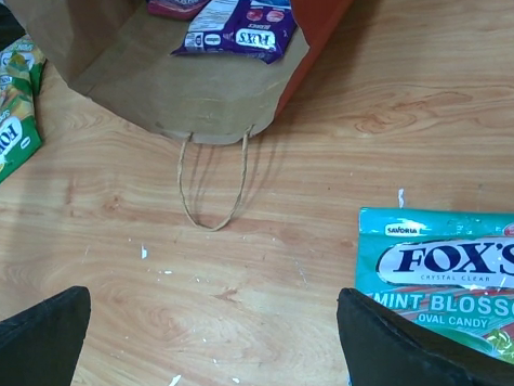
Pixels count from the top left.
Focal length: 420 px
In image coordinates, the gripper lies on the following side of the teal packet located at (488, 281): left.
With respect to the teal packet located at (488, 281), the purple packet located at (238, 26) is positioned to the left in the frame.
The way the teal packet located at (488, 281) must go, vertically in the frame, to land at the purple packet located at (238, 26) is up.
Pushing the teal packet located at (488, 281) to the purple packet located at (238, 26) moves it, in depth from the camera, farther
